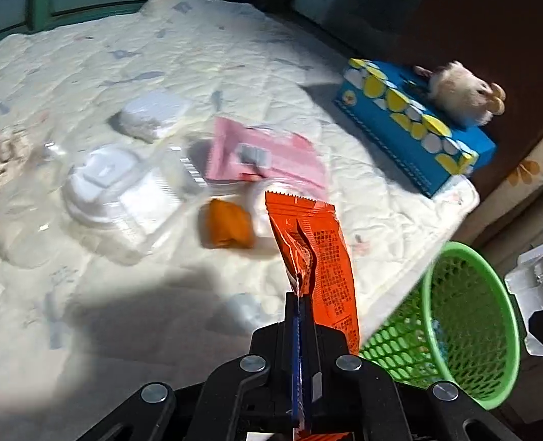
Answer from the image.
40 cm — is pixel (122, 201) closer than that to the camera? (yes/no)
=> yes
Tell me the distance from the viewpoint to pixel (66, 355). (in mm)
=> 164 mm
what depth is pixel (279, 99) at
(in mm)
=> 421 mm
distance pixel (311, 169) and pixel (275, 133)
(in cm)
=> 5.2 cm
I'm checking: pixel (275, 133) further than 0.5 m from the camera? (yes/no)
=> no
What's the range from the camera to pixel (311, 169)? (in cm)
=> 30.5 cm
